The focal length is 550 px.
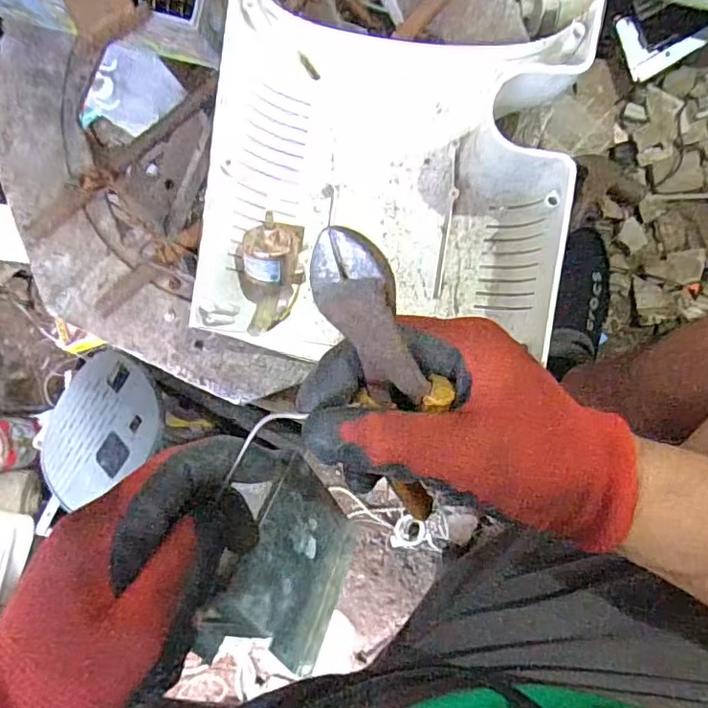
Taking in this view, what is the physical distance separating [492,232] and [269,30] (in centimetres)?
19.3

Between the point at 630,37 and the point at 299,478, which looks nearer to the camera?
the point at 299,478

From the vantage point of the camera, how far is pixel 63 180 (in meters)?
0.430

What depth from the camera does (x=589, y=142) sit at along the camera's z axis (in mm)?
702

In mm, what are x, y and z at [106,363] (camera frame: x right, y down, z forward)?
(-283, 11, 641)

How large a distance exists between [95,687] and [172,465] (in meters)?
0.085

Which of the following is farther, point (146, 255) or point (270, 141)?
point (146, 255)

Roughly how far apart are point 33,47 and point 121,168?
117mm

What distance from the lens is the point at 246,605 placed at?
0.286 m

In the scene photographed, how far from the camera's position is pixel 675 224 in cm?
68.9

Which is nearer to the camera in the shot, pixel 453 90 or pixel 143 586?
pixel 143 586

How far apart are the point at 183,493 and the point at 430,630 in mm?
182

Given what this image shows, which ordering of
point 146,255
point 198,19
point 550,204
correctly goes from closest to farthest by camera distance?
point 550,204 < point 198,19 < point 146,255

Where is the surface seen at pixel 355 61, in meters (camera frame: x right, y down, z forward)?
(0.001, -0.200, 0.388)

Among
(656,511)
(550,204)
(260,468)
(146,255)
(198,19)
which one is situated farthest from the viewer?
(146,255)

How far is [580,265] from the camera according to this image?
64.6cm

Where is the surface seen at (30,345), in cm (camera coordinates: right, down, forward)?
(-46.9, -1.0, 81.5)

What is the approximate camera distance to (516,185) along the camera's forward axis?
35.8 centimetres

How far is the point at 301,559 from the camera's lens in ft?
1.082

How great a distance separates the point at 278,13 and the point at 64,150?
0.631 ft

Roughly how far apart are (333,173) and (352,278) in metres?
0.211

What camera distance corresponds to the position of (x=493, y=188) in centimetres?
36.6

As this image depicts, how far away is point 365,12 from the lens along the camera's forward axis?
42.7 centimetres
